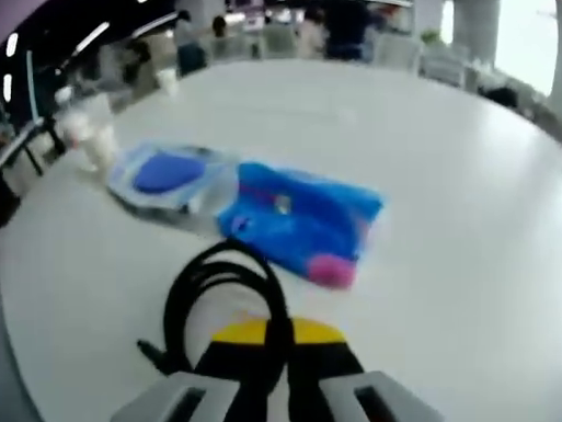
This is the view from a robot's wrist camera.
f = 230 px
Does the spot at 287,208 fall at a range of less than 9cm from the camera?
No.
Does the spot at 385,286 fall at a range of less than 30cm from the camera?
Yes.
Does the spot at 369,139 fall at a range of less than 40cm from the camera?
Yes.
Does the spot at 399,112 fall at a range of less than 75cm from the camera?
Yes.
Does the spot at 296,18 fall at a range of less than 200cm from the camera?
No.
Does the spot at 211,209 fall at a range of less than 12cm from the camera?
No.
